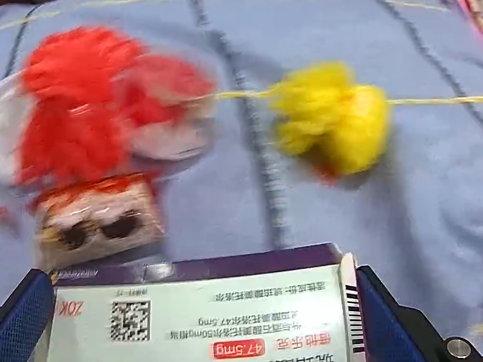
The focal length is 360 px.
Would the small snack packet at (96, 219) sit on the left once the photo is rotated through 180 degrees?
No.
If you swept your gaze across the photo from one side edge to the other, which edge, left or right, should you start from to reach the small snack packet at (96, 219) as late as possible?
Right.
